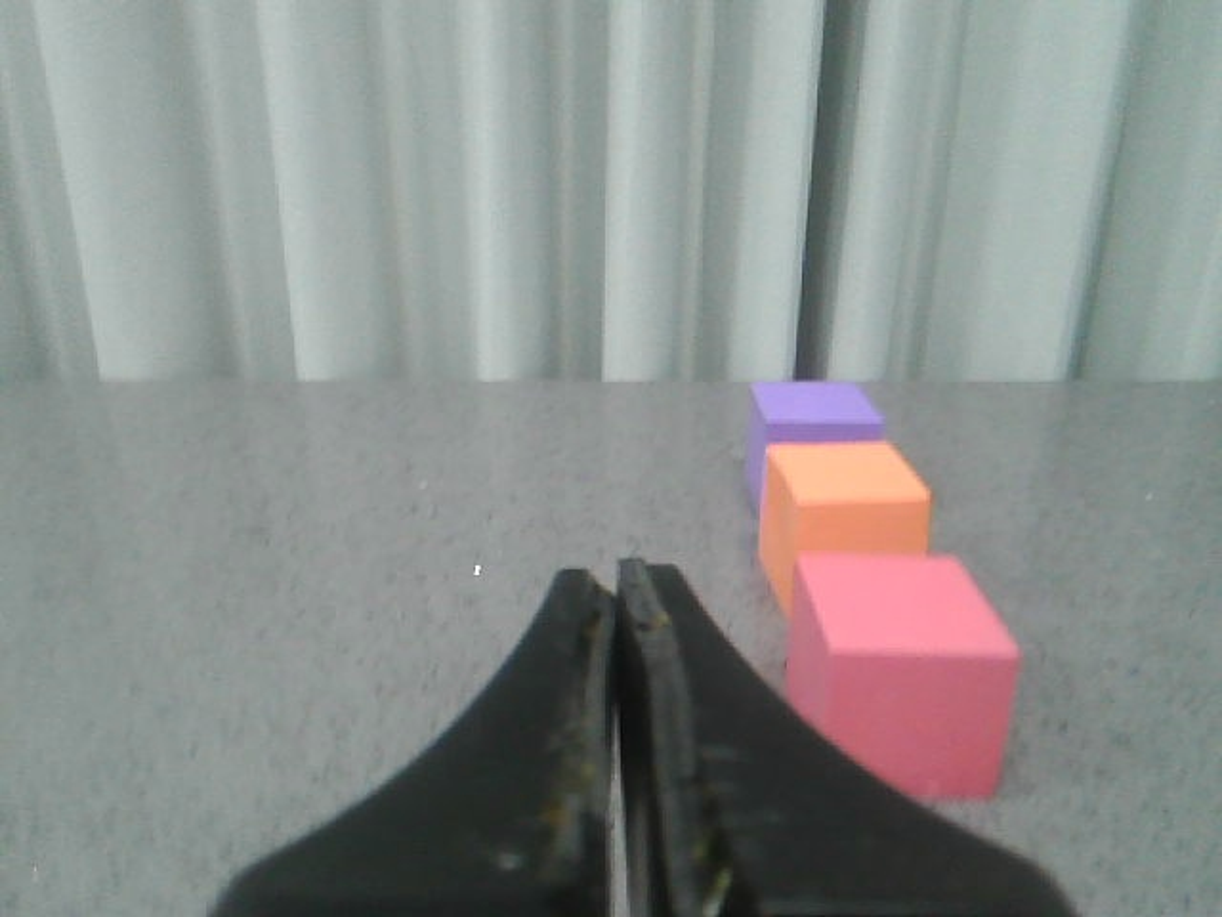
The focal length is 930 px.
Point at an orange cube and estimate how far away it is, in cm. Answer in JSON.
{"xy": [833, 495], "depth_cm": 39.7}
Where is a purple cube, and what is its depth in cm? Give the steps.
Location: (791, 411)
Endpoints: (746, 452), (858, 387)
Apparent size = sqrt((858 - 746)**2 + (452 - 387)**2) = 129 px
True size ~ 7.2 cm
Depth = focal length * true size / apparent size = 930 * 7.2 / 129 = 51.9 cm
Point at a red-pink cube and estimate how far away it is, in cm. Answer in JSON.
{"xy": [902, 669], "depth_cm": 29.8}
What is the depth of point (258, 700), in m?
0.364
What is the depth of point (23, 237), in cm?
69.7
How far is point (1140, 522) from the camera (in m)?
0.505
